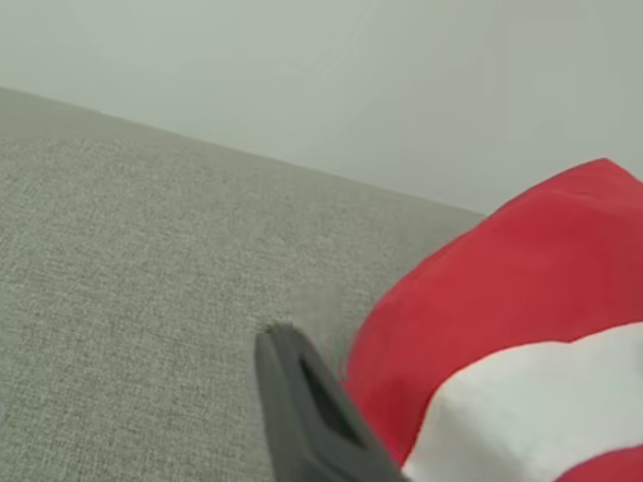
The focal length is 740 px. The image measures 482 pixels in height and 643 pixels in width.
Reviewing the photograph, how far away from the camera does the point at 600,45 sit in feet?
2.071

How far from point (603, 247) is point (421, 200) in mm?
213

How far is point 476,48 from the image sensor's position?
2.040ft

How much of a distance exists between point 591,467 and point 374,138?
0.476 m

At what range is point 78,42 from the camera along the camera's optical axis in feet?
1.909

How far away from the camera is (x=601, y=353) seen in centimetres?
22.9

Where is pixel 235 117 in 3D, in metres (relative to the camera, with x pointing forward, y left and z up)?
(0.622, 0.072, 0.102)

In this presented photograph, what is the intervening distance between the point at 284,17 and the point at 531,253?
389 millimetres

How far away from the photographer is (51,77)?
0.591 m

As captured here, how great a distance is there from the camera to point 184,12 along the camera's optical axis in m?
0.582

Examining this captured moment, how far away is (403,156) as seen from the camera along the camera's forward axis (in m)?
0.653

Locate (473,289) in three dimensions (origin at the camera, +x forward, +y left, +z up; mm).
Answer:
(242, -43, -15)

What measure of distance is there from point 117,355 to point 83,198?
0.354 ft

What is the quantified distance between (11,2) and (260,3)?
7.83 inches

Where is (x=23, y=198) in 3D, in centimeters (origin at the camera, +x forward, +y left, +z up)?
(31.1, 13.0, 2.0)

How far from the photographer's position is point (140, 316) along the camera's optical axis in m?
0.267

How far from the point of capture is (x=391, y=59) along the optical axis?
0.618m
